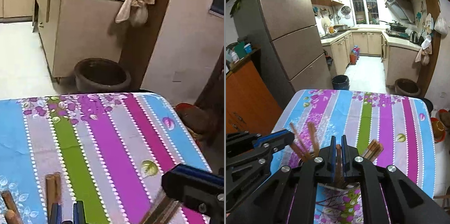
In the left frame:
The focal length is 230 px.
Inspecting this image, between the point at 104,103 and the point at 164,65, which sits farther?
the point at 164,65

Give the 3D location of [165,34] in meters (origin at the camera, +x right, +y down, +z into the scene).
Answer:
(0.358, -0.505, 1.433)

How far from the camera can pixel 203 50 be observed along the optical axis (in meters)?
1.65

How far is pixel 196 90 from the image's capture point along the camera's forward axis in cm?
195.6

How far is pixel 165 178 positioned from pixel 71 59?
1.64m

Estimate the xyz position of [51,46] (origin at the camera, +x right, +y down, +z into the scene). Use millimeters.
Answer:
(-448, -522, 1711)

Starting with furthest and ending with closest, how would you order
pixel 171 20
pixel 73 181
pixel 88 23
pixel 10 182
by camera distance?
pixel 88 23
pixel 171 20
pixel 73 181
pixel 10 182

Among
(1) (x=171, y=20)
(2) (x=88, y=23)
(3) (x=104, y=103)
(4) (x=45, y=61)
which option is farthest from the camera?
(4) (x=45, y=61)

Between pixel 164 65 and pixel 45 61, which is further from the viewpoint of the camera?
pixel 45 61

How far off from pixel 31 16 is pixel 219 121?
2.46 m

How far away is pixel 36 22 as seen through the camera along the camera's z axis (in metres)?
2.51

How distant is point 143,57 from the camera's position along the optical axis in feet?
5.21

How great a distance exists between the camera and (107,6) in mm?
1475

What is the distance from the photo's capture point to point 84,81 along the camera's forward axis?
57.19 inches

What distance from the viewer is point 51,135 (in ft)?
1.56

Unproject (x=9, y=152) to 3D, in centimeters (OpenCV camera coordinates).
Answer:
(-20.0, 7.6, 41.6)

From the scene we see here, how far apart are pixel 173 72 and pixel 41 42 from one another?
4.707ft

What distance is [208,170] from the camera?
528mm

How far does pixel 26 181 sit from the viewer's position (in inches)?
15.03

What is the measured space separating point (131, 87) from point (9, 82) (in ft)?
3.16

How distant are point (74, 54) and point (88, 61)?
126 millimetres

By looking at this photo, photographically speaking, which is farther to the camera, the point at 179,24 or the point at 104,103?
the point at 179,24

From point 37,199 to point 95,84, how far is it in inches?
43.83
